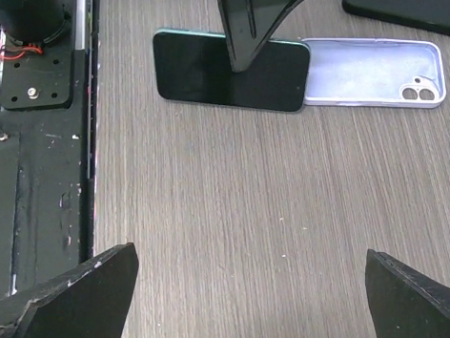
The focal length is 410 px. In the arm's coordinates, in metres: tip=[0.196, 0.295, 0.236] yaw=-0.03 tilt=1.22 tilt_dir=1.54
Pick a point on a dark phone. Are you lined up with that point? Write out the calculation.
Dark phone: pixel (438, 6)
Where the gripper would land if lowered straight down: (247, 313)
Error right in the picture ≈ 0.202 m
Error up in the picture ≈ 0.324 m
Picture right, in the arm's axes = (cos(yaw), sin(yaw)) = (cos(-0.03), sin(-0.03)) = (1.000, -0.030)
Picture up, in the arm's axes = (-sin(yaw), cos(yaw)) = (0.030, 1.000)
Move = error right × picture right + error up × picture up = 0.202 × (1.000, -0.030) + 0.324 × (0.030, 1.000) = (0.212, 0.318) m
Target = tip + move = (0.196, 0.295) + (0.212, 0.318) = (0.408, 0.613) m
Distance to move = √(0.212² + 0.318²) = 0.382 m
Lined up (within 0.02 m)? 0.382 ≥ 0.02, so no
